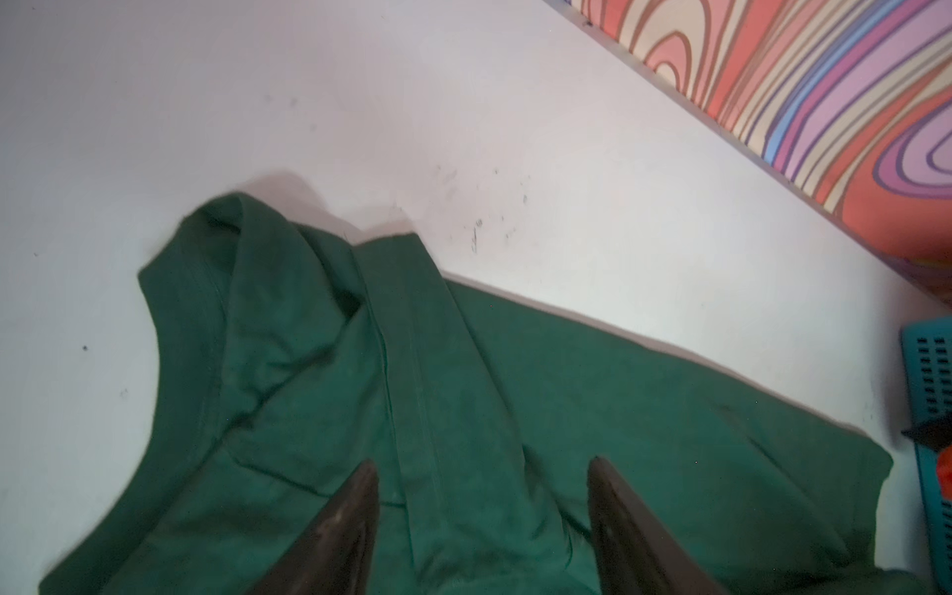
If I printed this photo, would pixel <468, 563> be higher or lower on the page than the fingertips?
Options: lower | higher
lower
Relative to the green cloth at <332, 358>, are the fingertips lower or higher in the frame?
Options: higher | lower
lower
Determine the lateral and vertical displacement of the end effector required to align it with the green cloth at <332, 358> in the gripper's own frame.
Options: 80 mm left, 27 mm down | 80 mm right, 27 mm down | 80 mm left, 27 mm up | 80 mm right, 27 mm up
80 mm left, 27 mm down
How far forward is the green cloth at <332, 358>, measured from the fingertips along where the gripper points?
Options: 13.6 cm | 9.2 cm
9.2 cm
